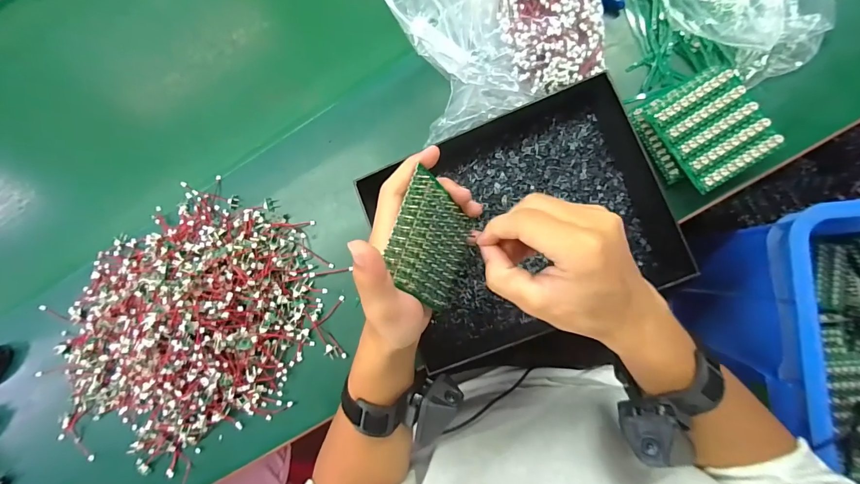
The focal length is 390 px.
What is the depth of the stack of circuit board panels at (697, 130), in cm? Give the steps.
Endpoints: (656, 163), (756, 101)
Actual size ≈ 11.1 cm
Apparent size = √((756 − 656)² + (163 − 101)²) = 118 px
Depth = focal length × actual size / apparent size = 390 × 11.1 / 118 = 36.7 cm
